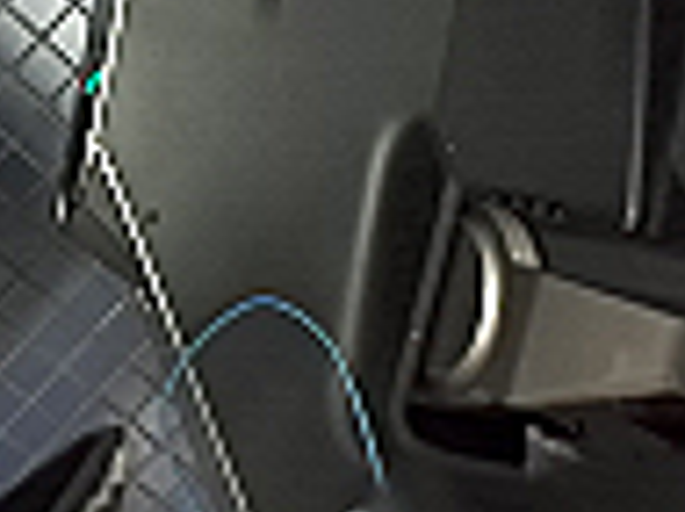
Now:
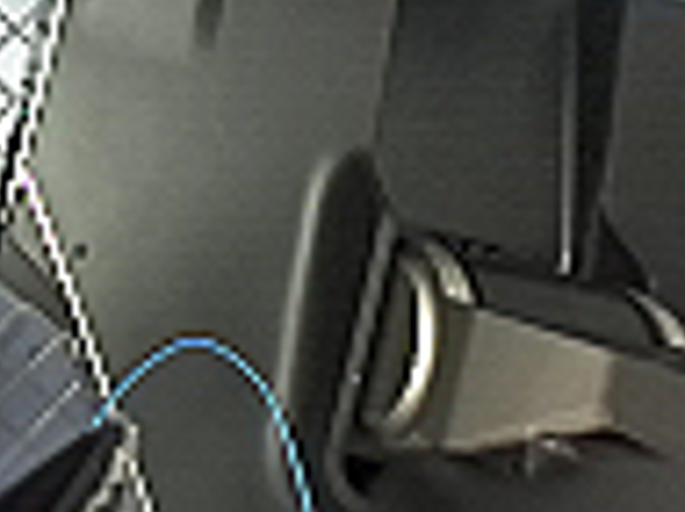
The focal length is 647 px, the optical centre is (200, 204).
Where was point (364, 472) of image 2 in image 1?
[427, 423]
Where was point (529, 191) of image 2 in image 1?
[596, 146]
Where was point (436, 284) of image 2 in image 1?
[501, 248]
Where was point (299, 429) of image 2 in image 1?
[363, 380]
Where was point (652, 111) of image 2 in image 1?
out of view
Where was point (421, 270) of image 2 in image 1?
[486, 233]
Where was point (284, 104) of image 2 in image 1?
[348, 68]
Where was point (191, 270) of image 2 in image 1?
[258, 234]
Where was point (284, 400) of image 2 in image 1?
[349, 354]
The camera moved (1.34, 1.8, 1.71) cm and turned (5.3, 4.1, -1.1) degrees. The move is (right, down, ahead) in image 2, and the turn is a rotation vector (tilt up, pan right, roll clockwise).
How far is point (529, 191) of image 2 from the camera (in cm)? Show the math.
In image 1: (596, 146)
Lens distortion: small
Without the rotation = (596, 146) rotated by (-5.3, -4.1, 1.1) degrees = (534, 214)
Parallax in y = 214 - 191 = 23 px
Pixels from centre = 214 - 204 = 10 px
Depth = (focal length × move down - pixels from centre × move ahead) / parallax = (647 × 1.8 - 10 × 1.71) / 23 = (1164.6 - 17.1) / 23 = 1147.5 / 23 = 49.9 cm
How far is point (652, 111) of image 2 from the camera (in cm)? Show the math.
In image 1: out of view, so can't triangulate
Estimated depth ≈ 50.3 cm
